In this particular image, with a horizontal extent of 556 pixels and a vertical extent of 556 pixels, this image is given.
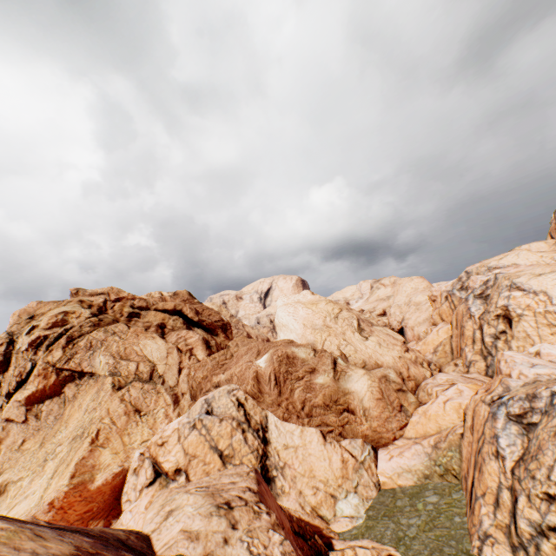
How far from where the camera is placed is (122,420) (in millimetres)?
28562

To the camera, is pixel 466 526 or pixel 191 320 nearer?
pixel 466 526

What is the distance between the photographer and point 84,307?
124 ft

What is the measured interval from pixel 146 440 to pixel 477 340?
1614 inches

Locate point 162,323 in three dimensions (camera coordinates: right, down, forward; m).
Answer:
(-17.43, 6.85, 41.78)

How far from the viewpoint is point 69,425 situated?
28.0 metres

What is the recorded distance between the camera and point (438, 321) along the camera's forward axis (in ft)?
191

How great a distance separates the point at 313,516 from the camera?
20734 mm

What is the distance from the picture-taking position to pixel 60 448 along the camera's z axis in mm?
26438

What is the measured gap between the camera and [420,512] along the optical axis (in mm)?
19484

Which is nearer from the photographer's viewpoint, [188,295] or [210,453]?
[210,453]

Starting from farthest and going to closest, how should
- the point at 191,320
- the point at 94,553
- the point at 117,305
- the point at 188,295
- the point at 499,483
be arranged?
1. the point at 188,295
2. the point at 191,320
3. the point at 117,305
4. the point at 499,483
5. the point at 94,553

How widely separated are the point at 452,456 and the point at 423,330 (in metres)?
43.3

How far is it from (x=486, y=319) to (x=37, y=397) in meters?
52.3

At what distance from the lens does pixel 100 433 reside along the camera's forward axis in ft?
88.7

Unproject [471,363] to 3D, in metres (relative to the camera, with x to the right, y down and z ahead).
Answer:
(25.14, 11.13, 36.16)

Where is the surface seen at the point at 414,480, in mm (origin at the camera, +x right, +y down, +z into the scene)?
(11374, 16863, 23109)

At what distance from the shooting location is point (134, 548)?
575 centimetres

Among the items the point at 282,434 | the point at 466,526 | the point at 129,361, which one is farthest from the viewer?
the point at 129,361

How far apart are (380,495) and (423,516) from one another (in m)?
4.63

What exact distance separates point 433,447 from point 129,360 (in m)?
32.7

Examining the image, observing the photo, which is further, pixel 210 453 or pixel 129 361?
pixel 129 361

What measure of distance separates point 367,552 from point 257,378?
51.5 ft
